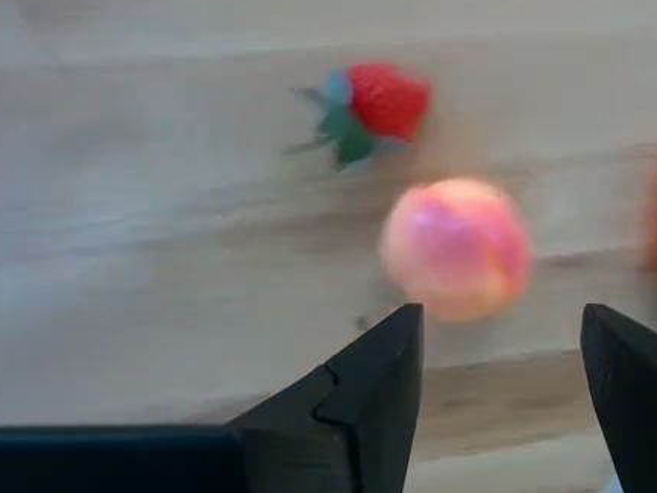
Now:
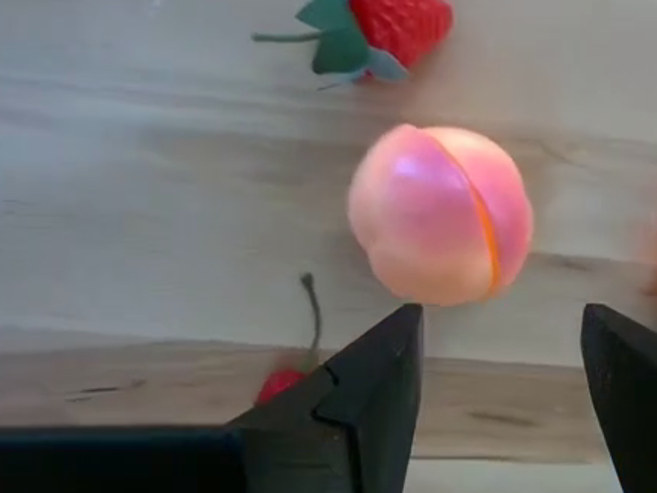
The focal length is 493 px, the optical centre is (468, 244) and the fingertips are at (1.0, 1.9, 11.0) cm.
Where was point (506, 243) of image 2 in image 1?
[509, 263]
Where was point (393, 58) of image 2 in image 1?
[395, 138]
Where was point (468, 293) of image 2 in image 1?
[487, 307]
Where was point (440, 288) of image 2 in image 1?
[466, 307]
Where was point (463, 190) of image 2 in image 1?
[466, 230]
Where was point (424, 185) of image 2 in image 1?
[436, 233]
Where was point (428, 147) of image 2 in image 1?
[435, 203]
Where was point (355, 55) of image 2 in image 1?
[365, 144]
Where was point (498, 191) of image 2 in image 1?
[494, 225]
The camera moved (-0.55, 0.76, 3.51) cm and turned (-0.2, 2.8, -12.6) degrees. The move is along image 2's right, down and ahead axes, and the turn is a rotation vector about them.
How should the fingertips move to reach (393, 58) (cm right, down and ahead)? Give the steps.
Same point in image 1: (395, 138)
Lens distortion: small
Corrected for the turn = (395, 138) rotated by (0.2, -2.8, 12.6) degrees = (396, 119)
Parallax in y = 119 - 58 = 61 px
Pixels from centre = 119 - 244 = -125 px
Depth = (focal length * move down - pixels from centre * move ahead) / parallax = (493 * 0.76 - (-125) * 3.51) / 61 = (374.68 - (-438.75)) / 61 = 813.43 / 61 = 13.3 cm
Right of the camera = (x - centre x) * depth / focal length = (393 - 468) * 13.3 / 493 = -2.0 cm
Down from the camera = (y - centre y) * depth / focal length = (58 - 244) * 13.3 / 493 = -5.0 cm
From the fingertips = (right, down, depth) - fingertips = (-2.0, -5.0, 13.3) - (1.0, 1.9, 11.0) = (-3.0, -6.9, 2.3) cm
If I closed now, would that point be between the fingertips? no
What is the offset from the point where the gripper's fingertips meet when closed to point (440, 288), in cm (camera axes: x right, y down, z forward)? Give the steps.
Same point in image 1: (466, 307)
Lens distortion: small
Corrected for the turn = (466, 307) rotated by (0.2, -2.8, 12.6) degrees = (429, 301)
Parallax in y = 301 - 288 = 13 px
Pixels from centre = 301 - 244 = 57 px
Depth = (focal length * move down - pixels from centre * move ahead) / parallax = (493 * 0.76 - 57 * 3.51) / 13 = (374.68 - 200.07) / 13 = 174.61 / 13 = 13.4 cm
Right of the camera = (x - centre x) * depth / focal length = (440 - 468) * 13.4 / 493 = -0.8 cm
Down from the camera = (y - centre y) * depth / focal length = (288 - 244) * 13.4 / 493 = 1.2 cm
From the fingertips = (right, down, depth) - fingertips = (-0.8, 1.2, 13.4) - (1.0, 1.9, 11.0) = (-1.8, -0.7, 2.4) cm
If I closed now, would that point be between the fingertips? no
